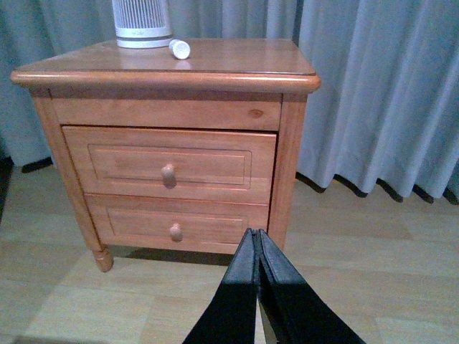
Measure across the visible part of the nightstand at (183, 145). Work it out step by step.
Actual span ≈ 44.1 cm
Edges: (57, 163), (301, 130)
Apparent span = √((301 - 57)² + (163 - 130)²) = 246 px
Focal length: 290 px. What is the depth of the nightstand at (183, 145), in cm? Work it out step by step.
Depth = focal length × actual span / apparent span = 290 × 44.1 / 246 = 52.0 cm
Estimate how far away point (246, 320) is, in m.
0.061
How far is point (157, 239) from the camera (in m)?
0.631
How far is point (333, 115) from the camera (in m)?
0.842
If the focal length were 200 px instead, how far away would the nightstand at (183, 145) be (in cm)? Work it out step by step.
Depth = focal length × actual span / apparent span = 200 × 44.1 / 246 = 35.9 cm
